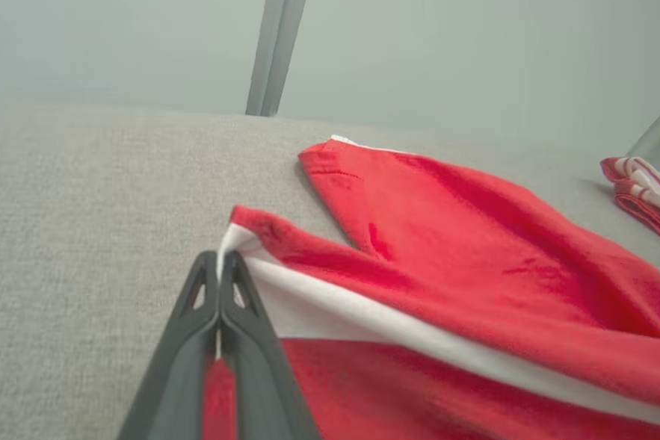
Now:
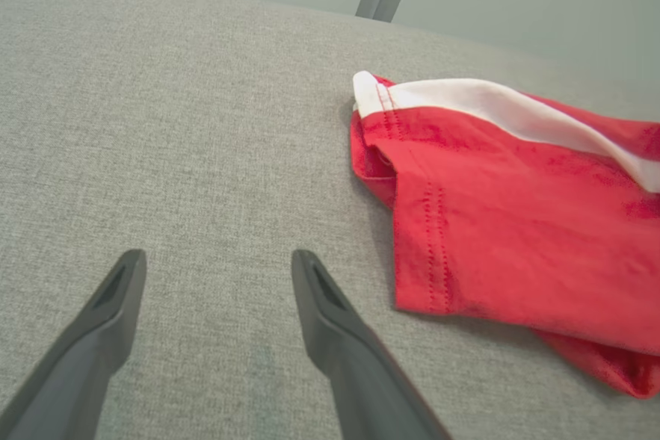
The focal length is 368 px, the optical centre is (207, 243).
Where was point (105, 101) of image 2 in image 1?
out of view
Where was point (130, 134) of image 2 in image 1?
[25, 305]
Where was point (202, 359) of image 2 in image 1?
out of view
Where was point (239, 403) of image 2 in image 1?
out of view
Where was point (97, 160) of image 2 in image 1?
out of view
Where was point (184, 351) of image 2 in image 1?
out of view
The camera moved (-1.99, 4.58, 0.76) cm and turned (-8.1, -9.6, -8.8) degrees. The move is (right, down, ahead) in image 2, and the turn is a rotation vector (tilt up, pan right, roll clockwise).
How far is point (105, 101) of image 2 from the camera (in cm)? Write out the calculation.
Same point in image 1: out of view, so can't triangulate
Estimated depth ≈ 19.2 cm
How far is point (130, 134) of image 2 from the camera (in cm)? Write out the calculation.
Same point in image 1: (25, 305)
Lens distortion: small
Without the rotation = (25, 305) rotated by (8.1, 9.6, 8.8) degrees = (95, 228)
Disparity in y = 228 − 134 = 94 px
Pixels from centre = 228 − 243 = -15 px
Depth = (focal length × move down − pixels from centre × move ahead) ÷ disparity = (368 × 4.58 − (-15) × 0.76) ÷ 94 = (1685.44 − (-11.4)) ÷ 94 = 1696.84 ÷ 94 = 18.1 cm
